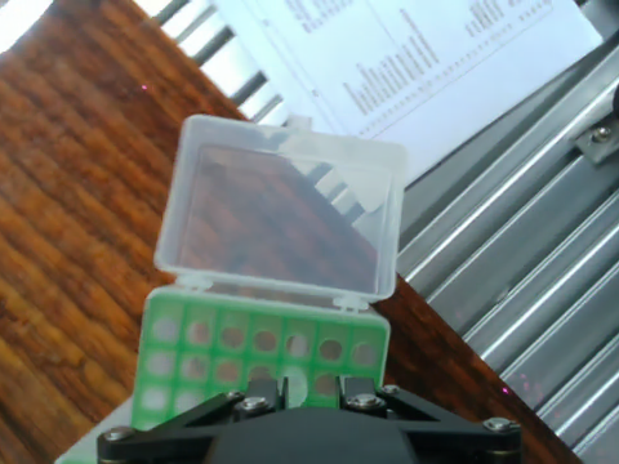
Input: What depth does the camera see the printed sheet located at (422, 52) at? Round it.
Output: 0.43 metres.
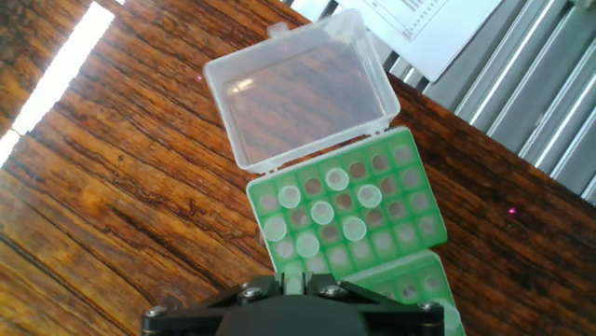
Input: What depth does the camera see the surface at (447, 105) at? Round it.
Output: 0.43 metres.
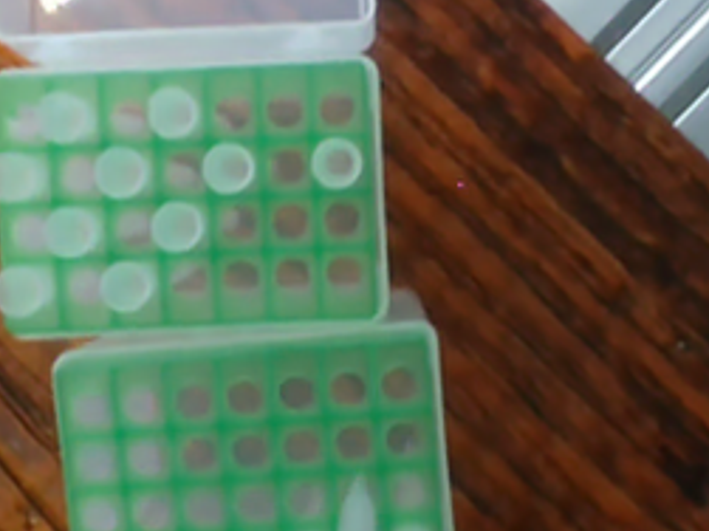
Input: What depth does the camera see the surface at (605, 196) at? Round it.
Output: 0.54 metres.
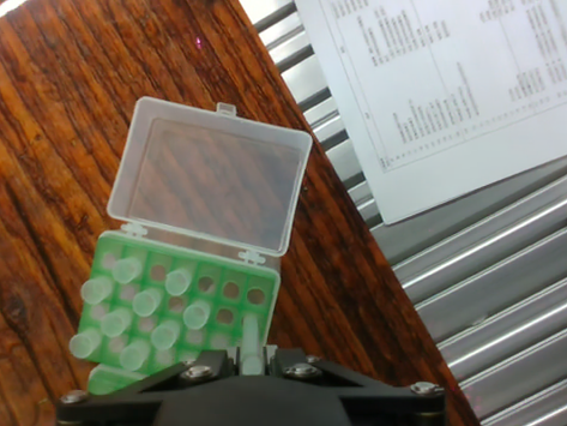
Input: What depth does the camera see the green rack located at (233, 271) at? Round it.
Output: 0.35 metres.
